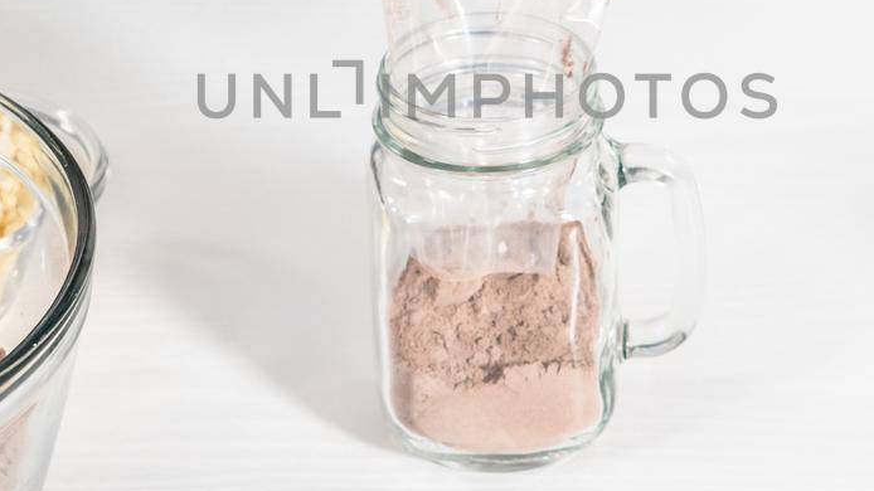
<question>Ignore everything else; how wide is the mason jar with handle @ column 508, row 247? Give it in cm. A rough figure will do. Number only.</question>
<answer>10</answer>
